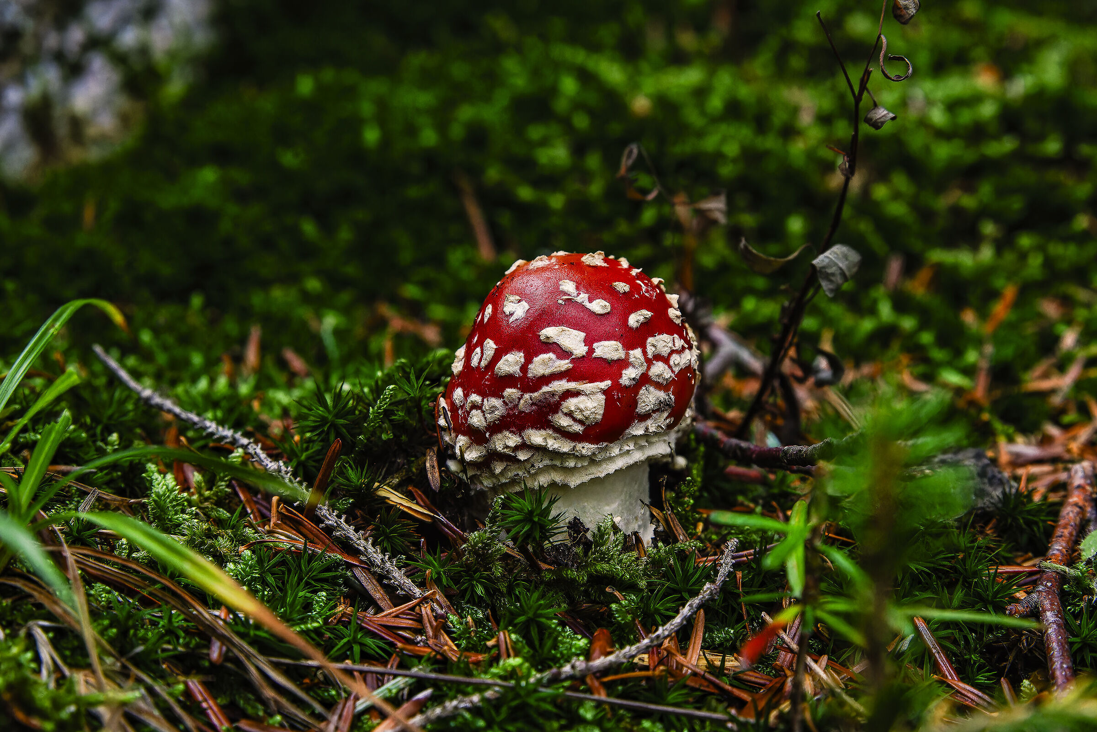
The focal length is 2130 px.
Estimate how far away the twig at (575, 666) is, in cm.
42.0
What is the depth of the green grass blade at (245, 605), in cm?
35.9
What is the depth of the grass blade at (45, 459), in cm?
47.1
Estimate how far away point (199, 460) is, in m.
0.45
